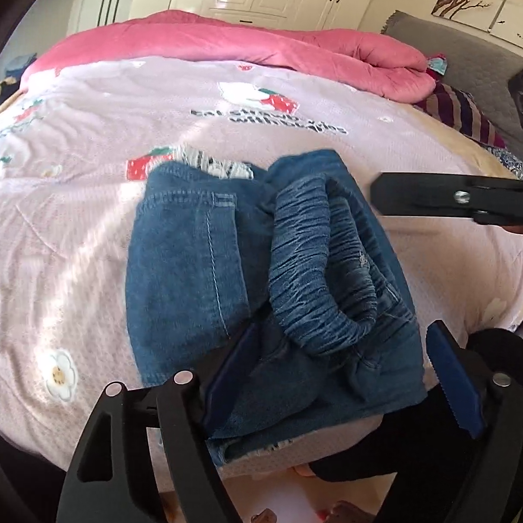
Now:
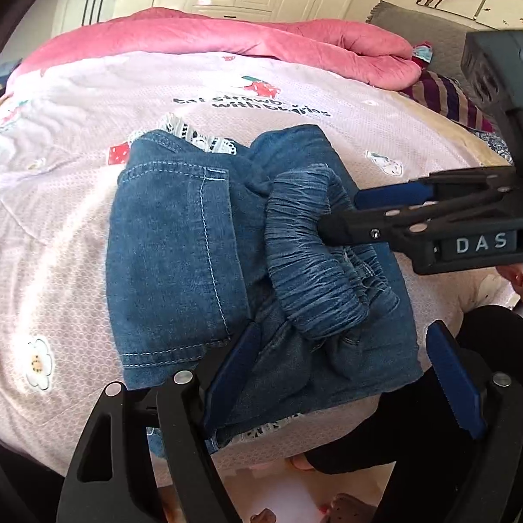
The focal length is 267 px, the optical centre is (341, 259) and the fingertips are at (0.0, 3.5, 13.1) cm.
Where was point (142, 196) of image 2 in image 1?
[154, 228]
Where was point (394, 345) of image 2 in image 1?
[402, 369]
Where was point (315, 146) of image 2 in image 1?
[332, 171]
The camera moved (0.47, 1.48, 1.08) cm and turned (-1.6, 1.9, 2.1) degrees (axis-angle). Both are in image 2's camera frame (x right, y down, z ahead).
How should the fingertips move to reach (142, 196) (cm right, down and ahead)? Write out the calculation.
Match in image 1: (154, 228)
Lens distortion: too large to triangulate
Depth ≈ 10.1 cm
Right of the camera ≈ -9.7 cm
Down from the camera ≈ -3.0 cm
Offset = (right, down, depth) - fingertips = (-9.7, -3.0, 10.1) - (0.0, 3.5, 13.1) = (-9.7, -6.5, -3.0) cm
Between the fingers? no
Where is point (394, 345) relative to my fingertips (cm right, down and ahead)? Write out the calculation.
Match in image 1: (402, 369)
Lens distortion: too large to triangulate
Depth ≈ 16.6 cm
Right of the camera ≈ 3.4 cm
Down from the camera ≈ 5.7 cm
Offset = (right, down, depth) - fingertips = (3.4, 5.7, 16.6) - (0.0, 3.5, 13.1) = (3.4, 2.2, 3.5) cm
Between the fingers? no
